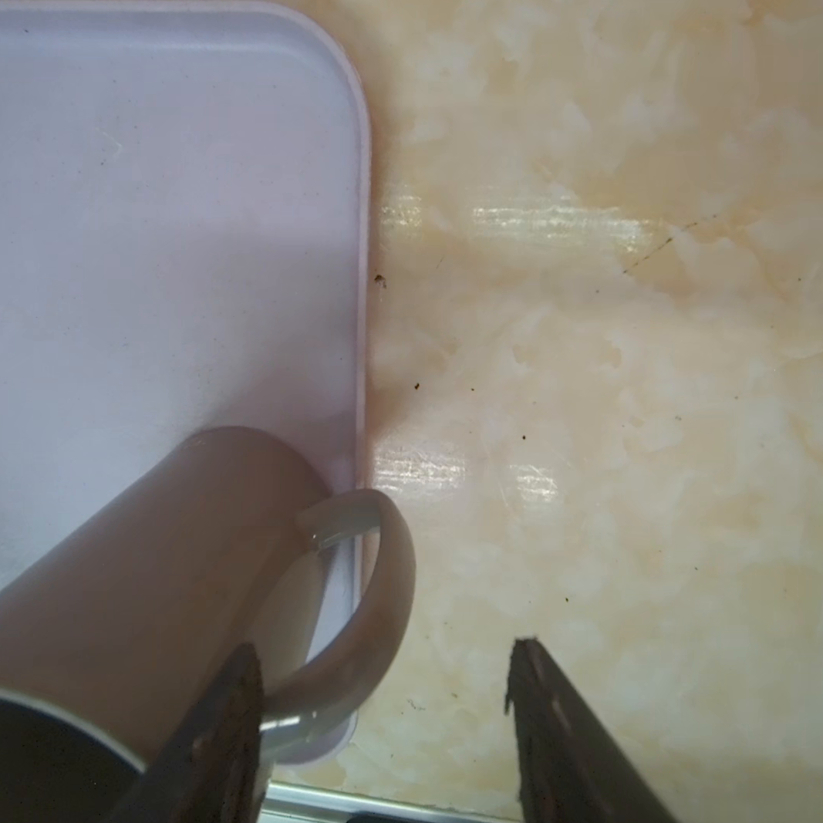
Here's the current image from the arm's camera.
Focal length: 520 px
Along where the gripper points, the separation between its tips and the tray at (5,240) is 12.7cm.
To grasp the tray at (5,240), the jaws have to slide left.
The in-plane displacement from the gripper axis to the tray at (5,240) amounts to 13.5cm to the left and 4.4cm up.
